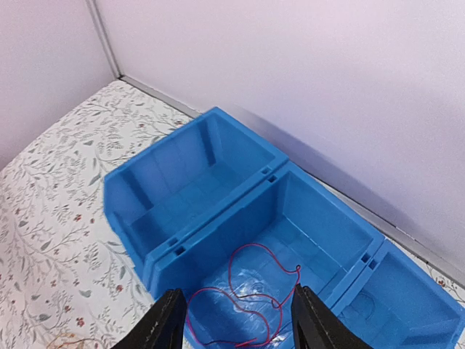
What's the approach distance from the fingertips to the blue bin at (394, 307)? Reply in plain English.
It's 8.9 cm.
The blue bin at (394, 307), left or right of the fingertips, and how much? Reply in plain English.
21.9 cm right.
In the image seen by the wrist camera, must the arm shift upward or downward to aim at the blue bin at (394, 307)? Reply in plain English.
The gripper should go down.
